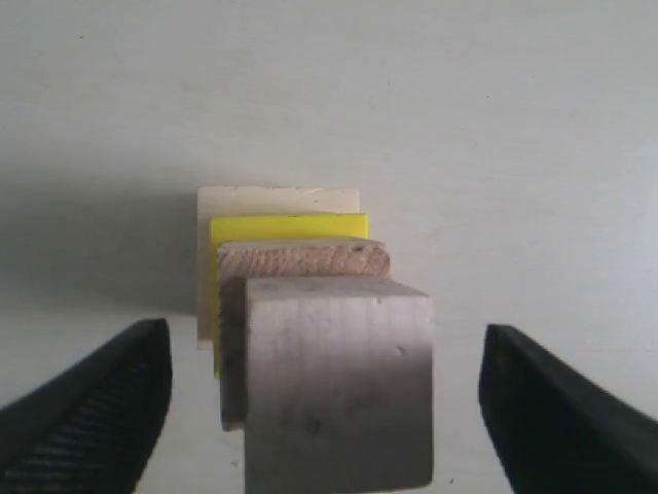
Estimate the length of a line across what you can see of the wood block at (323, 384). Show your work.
True size ≈ 3.9 cm
Edge pixels: (247, 384), (432, 385)
Apparent size = √((432 - 247)² + (385 - 384)²) = 185 px
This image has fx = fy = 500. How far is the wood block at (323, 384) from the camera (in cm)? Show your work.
Depth = focal length × true size / apparent size = 500 × 3.9 / 185 = 10.5 cm
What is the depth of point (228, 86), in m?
0.319
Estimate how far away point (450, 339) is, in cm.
34.4
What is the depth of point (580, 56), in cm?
35.5
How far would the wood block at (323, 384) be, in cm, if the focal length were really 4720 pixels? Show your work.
Depth = focal length × true size / apparent size = 4720 × 3.9 / 185 = 99.5 cm
